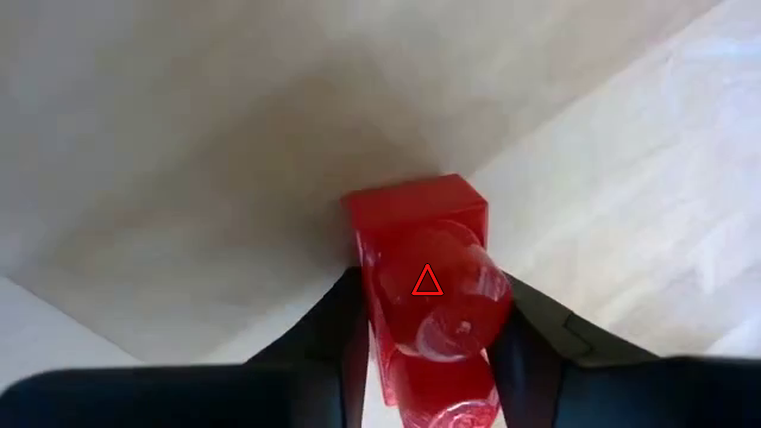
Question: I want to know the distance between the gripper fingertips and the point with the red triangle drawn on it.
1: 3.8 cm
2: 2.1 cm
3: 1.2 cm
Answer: 1

